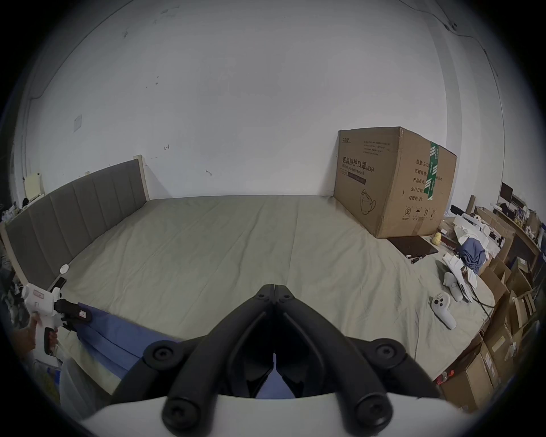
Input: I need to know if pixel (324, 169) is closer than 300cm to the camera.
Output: Yes
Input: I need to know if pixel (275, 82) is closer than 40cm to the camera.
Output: No
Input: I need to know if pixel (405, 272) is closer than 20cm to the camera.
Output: No
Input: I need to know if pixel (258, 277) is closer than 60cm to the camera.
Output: Yes
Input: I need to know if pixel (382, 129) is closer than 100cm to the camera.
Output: Yes
